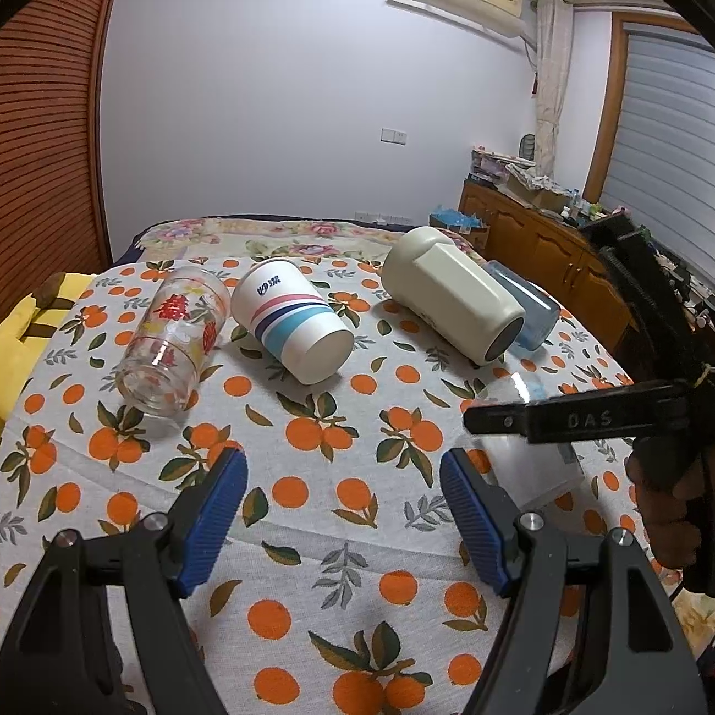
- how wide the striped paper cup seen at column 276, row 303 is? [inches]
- Roughly 2.2 inches
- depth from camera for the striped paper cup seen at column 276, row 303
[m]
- Roughly 0.233 metres
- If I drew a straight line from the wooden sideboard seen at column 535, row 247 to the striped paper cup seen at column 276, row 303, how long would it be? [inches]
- Roughly 69.6 inches
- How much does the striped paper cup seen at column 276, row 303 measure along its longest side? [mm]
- Roughly 101 millimetres
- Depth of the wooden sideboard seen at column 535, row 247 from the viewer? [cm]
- Roughly 151.5 centimetres
